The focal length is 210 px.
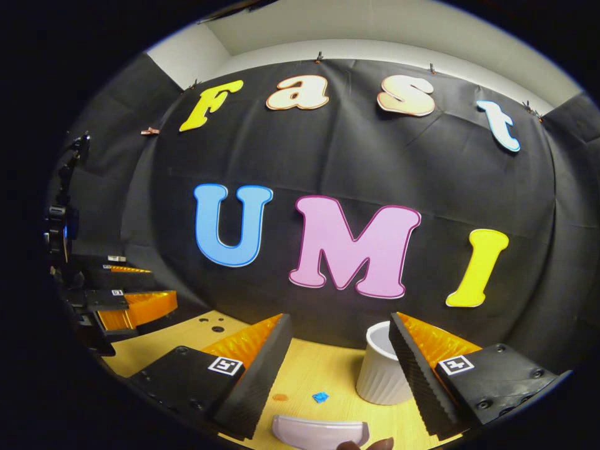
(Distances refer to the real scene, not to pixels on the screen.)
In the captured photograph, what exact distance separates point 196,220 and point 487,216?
882 mm

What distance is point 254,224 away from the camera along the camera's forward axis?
55.3cm

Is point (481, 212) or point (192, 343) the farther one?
point (192, 343)

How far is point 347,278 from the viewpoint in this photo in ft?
1.554

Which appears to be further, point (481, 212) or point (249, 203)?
point (249, 203)

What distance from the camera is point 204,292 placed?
0.673 meters

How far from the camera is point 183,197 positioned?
0.637 m

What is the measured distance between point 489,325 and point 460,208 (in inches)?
18.01

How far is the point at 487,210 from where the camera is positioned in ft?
1.115

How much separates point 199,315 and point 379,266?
0.718m

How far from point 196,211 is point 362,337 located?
0.712m

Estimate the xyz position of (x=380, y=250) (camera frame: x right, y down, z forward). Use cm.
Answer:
(18.9, 7.0, 43.9)

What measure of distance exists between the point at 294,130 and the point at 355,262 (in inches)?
16.75

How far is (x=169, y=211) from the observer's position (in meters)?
0.626

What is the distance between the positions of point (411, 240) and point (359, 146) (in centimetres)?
29.0

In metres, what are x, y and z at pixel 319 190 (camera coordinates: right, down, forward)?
(0.046, -0.094, 0.476)

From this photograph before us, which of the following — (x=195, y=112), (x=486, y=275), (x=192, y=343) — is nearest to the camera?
(x=486, y=275)

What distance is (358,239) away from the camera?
1.489ft

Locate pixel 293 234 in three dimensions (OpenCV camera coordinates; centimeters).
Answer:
(-1.7, 2.6, 51.7)

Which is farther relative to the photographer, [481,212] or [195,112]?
[195,112]

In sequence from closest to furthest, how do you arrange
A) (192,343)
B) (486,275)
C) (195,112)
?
(486,275), (192,343), (195,112)

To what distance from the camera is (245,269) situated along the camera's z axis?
23.09 inches

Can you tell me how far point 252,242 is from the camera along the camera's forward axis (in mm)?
564
